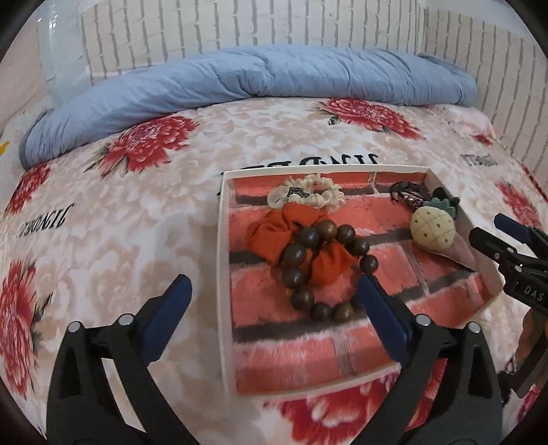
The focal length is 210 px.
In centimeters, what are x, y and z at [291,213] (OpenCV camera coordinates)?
(1.7, -0.4, 19.7)

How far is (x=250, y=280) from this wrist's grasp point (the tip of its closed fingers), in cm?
6.9

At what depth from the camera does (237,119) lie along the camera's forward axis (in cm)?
43.2

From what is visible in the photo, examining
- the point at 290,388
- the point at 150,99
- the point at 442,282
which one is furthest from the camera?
the point at 150,99

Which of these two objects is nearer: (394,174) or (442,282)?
(442,282)

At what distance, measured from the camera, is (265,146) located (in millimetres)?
351

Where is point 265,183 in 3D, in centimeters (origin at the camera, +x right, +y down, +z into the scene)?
(-1.1, -4.3, 26.5)

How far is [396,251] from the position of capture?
212 millimetres

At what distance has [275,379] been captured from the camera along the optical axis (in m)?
0.131

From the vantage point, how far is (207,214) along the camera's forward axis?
0.251 metres

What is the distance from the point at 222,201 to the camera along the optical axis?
0.219 m

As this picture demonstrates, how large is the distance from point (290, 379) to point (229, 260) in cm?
12.7

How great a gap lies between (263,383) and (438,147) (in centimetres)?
58.3

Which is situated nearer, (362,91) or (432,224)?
(432,224)

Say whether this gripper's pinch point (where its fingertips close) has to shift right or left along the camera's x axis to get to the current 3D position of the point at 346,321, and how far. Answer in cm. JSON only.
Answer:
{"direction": "right", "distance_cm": 6.1}

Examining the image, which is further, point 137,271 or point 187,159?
point 187,159

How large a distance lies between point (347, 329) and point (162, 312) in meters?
0.151

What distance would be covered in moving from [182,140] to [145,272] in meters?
0.300

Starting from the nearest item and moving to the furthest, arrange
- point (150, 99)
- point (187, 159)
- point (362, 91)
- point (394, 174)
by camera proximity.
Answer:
point (394, 174), point (187, 159), point (150, 99), point (362, 91)

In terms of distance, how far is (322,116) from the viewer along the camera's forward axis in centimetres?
45.5

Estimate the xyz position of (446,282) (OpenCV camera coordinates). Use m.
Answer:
(0.204, 0.076, 0.180)

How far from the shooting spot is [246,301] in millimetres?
178

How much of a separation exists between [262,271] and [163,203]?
0.170 meters

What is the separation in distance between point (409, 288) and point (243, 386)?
18.5 cm

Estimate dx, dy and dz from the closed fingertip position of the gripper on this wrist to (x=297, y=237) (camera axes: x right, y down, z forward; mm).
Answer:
(20, -18, 49)

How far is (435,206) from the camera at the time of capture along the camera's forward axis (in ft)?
0.699

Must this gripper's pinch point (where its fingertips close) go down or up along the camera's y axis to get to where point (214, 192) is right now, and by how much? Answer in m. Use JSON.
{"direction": "up", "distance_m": 0.069}
